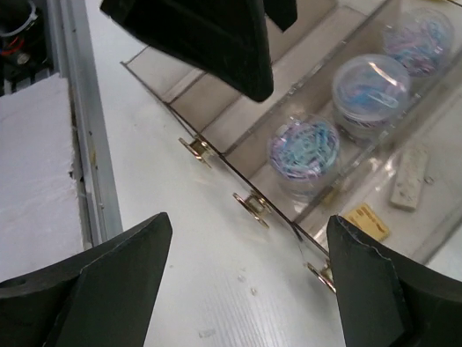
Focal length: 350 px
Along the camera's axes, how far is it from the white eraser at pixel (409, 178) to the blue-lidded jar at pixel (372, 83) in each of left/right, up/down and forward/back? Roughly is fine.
0.03 metres left, 0.08 metres up and 0.01 metres back.
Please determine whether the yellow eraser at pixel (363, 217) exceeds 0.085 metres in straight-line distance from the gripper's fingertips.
Yes.
